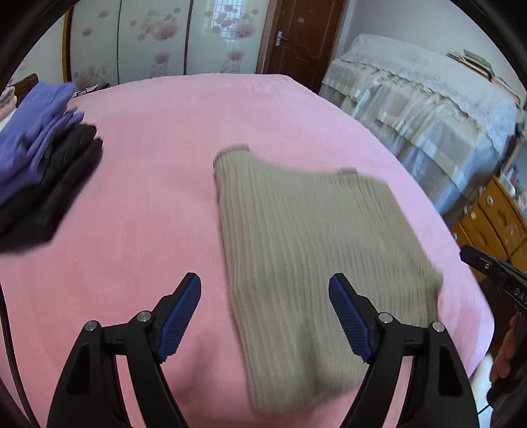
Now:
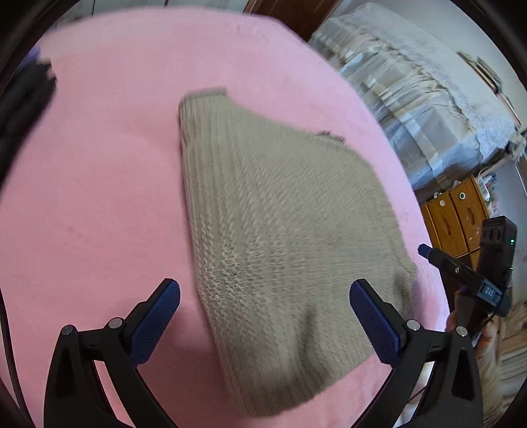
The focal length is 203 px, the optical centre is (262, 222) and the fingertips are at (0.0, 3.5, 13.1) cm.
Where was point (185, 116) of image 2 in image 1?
[218, 171]
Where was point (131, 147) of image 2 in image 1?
[175, 200]
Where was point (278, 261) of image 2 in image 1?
[293, 276]
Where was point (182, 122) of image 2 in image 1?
[217, 178]
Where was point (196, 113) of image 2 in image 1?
[226, 169]
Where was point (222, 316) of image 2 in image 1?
[248, 322]
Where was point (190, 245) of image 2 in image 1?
[226, 273]
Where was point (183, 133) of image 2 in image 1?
[218, 185]
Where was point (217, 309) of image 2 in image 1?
[244, 317]
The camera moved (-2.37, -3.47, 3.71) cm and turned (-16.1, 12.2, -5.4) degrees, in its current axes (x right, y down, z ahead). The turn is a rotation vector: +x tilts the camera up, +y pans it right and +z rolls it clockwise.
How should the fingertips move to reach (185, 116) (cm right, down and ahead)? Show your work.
In image 1: (218, 171)
Lens distortion: too large to triangulate
Estimated depth: about 22.1 cm
Right of the camera: about -9.9 cm
Down from the camera: about -13.7 cm
From the fingertips = (right, down, depth) - fingertips = (-9.9, -13.7, 22.1) - (0.0, 3.5, 13.1) = (-9.9, -17.2, 9.0) cm
Between the fingers? no
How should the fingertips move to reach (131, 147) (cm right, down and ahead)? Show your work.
In image 1: (175, 200)
Lens distortion: too large to triangulate
Estimated depth: about 19.0 cm
Right of the camera: about -15.5 cm
Down from the camera: about -8.8 cm
From the fingertips = (right, down, depth) - fingertips = (-15.5, -8.8, 19.0) - (0.0, 3.5, 13.1) = (-15.5, -12.3, 5.9) cm
Between the fingers? no
